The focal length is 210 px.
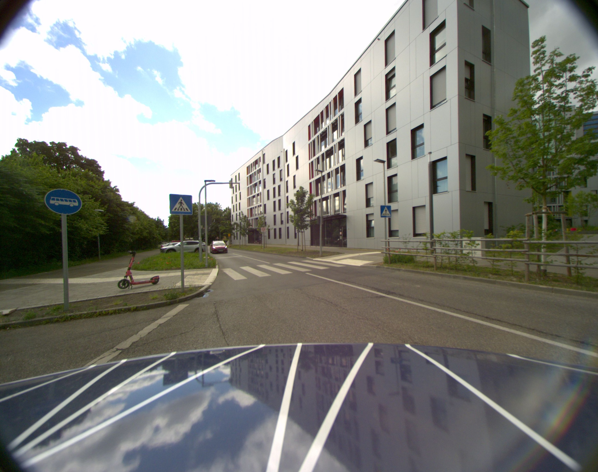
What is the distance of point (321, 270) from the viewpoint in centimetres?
1027

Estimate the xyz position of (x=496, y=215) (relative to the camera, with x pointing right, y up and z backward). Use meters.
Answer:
(12.81, 1.46, -13.69)

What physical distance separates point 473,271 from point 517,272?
1.18 m

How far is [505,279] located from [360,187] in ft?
50.1

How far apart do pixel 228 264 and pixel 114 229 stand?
14310 millimetres

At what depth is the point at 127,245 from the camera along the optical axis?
27.7m

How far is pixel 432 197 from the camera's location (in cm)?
1375

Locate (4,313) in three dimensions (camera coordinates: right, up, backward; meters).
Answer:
(-7.47, -1.89, -5.31)

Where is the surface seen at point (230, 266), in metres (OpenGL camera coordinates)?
(-4.52, -1.82, -13.64)

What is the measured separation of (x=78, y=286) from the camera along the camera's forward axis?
8.07 meters

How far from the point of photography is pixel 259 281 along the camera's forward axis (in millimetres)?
8296

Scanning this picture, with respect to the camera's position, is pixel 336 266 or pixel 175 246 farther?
pixel 175 246

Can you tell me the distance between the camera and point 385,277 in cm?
787

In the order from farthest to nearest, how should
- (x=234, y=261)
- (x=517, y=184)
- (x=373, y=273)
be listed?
(x=234, y=261) > (x=373, y=273) > (x=517, y=184)

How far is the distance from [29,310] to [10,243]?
31.5ft

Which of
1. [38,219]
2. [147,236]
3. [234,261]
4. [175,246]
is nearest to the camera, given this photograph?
[38,219]

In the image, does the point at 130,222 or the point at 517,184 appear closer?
the point at 517,184

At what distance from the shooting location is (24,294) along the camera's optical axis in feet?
23.0

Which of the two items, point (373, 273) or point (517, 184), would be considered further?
point (373, 273)

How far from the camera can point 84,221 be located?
1388 centimetres

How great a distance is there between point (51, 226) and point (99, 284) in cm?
580

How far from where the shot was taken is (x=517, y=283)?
5.87 m

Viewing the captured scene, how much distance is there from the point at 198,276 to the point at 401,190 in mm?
14944
